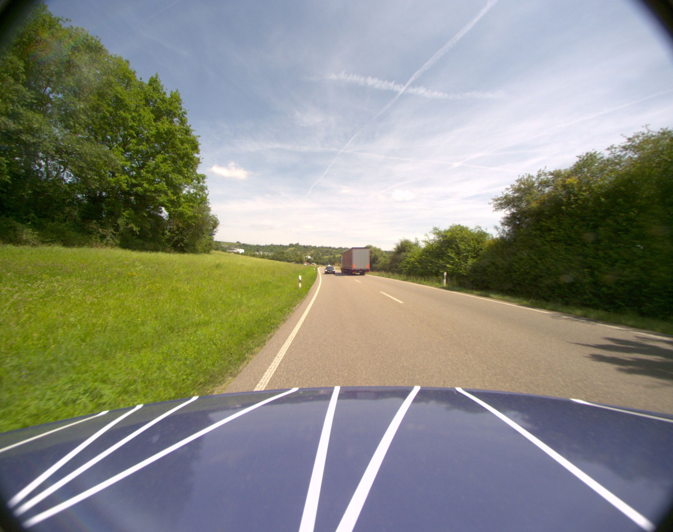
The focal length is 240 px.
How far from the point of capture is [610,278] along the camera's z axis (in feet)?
24.4

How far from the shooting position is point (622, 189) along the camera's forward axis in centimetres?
792

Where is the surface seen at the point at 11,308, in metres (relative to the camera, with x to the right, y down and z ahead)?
(-7.21, 0.88, 5.21)

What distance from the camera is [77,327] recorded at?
501 centimetres

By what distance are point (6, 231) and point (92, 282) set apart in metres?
11.7

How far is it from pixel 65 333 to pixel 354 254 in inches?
1107

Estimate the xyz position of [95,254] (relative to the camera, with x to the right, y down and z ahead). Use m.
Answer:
(-16.16, -0.95, 15.76)

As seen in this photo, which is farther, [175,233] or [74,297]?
[175,233]

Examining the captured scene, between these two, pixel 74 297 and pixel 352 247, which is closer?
pixel 74 297

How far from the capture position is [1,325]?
4.43 m

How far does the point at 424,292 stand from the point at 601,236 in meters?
7.10

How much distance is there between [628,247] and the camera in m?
7.31

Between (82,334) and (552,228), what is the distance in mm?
15520

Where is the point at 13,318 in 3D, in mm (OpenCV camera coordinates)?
(-6514, 998, 4740)

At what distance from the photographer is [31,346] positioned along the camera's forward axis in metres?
4.00

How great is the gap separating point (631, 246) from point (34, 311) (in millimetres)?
16146

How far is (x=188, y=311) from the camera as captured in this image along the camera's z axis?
7.22 metres

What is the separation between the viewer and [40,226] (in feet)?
52.4

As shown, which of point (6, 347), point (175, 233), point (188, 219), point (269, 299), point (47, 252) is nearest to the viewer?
point (6, 347)

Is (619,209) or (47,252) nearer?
(619,209)

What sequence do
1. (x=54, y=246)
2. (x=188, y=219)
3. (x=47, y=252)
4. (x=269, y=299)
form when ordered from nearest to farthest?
(x=269, y=299), (x=47, y=252), (x=54, y=246), (x=188, y=219)

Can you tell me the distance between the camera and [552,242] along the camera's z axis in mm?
9877

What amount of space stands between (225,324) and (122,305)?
3.16m
